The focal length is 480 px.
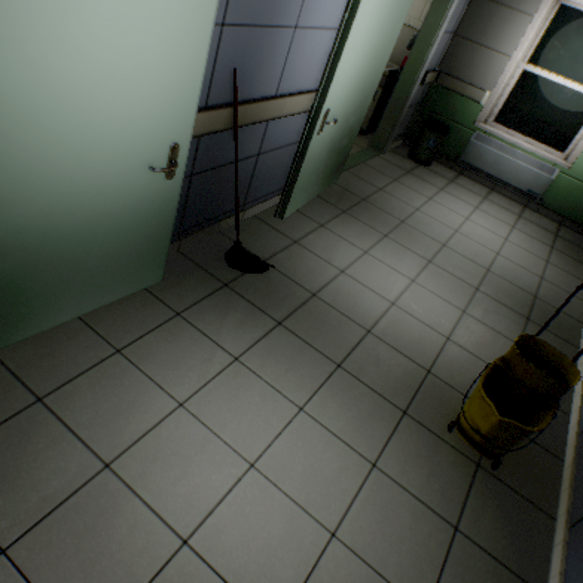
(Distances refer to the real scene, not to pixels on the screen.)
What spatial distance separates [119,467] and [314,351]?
1465mm

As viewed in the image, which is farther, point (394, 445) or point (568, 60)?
point (568, 60)

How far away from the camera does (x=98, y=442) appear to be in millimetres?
2282

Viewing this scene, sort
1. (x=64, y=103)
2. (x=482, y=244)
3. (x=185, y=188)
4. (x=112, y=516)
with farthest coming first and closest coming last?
(x=482, y=244) → (x=185, y=188) → (x=112, y=516) → (x=64, y=103)

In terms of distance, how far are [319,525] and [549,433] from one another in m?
1.94

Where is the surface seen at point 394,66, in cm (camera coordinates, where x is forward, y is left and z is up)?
(684, -147, 326)

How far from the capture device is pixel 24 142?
1.86 meters

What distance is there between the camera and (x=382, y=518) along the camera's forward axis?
8.16ft

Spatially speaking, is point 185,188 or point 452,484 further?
point 185,188

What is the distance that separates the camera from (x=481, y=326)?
4.14 m

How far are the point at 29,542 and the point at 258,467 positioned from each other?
1.05 metres

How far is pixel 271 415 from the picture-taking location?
274cm

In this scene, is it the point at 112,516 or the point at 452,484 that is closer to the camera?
the point at 112,516

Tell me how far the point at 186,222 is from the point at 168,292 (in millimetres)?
601

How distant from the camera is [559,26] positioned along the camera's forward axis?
6.01 meters

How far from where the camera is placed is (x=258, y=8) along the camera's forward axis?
2817mm

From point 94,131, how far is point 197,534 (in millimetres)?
1861

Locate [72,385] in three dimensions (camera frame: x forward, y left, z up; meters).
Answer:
(2.46, 1.16, -0.49)

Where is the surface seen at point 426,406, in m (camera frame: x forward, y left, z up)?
(3.20, -0.87, -0.75)

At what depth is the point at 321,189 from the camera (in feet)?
16.7

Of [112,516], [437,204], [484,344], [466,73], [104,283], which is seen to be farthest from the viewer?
[466,73]

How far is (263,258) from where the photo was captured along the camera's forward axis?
390 centimetres

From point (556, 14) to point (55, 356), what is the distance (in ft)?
22.5
